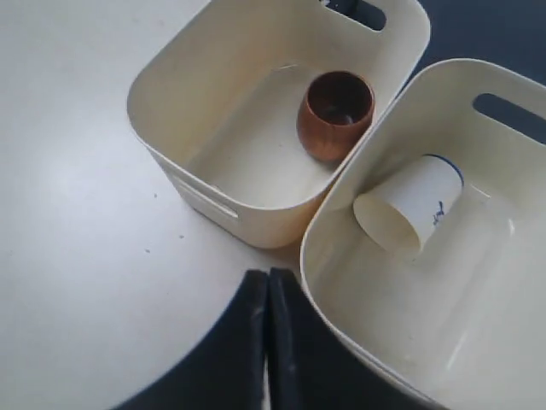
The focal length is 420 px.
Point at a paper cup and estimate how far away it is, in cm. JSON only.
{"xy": [403, 211], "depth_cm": 36.1}
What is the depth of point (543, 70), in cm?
55.1
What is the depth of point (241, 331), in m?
0.08
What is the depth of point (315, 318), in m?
0.09
